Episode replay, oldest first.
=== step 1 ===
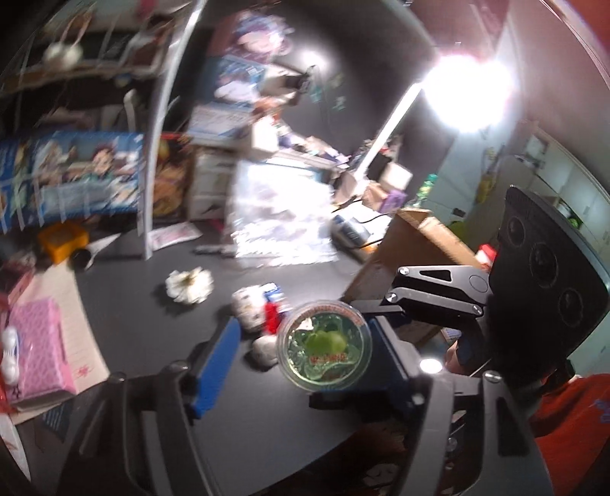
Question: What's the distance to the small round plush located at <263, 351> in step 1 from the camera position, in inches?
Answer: I'd estimate 9.6 inches.

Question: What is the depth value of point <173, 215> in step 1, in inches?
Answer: Roughly 14.5 inches from the viewpoint.

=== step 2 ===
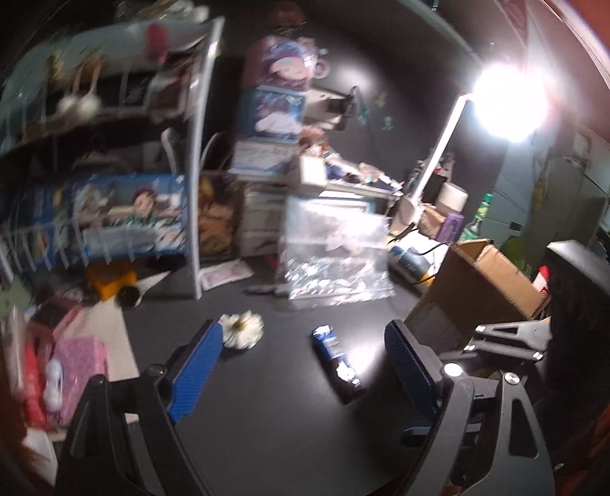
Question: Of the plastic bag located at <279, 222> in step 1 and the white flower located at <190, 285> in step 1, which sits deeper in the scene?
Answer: the plastic bag

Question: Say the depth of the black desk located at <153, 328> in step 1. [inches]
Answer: Somewhere near 8.6 inches.

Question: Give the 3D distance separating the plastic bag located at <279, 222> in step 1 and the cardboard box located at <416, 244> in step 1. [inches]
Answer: approx 9.3 inches

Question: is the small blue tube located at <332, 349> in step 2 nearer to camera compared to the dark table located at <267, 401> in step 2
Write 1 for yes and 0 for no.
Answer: 0

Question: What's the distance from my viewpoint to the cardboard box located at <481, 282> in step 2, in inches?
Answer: The depth is 8.1 inches.

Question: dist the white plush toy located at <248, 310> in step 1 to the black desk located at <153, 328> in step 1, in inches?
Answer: 4.7 inches

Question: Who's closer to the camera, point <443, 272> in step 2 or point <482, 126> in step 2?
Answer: Going with point <443, 272> in step 2.

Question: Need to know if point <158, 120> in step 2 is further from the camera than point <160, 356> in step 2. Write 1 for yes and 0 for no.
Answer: 1

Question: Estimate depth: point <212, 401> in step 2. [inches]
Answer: Looks like 8.2 inches.

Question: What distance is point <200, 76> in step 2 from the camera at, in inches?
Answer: It's 6.0 inches away.

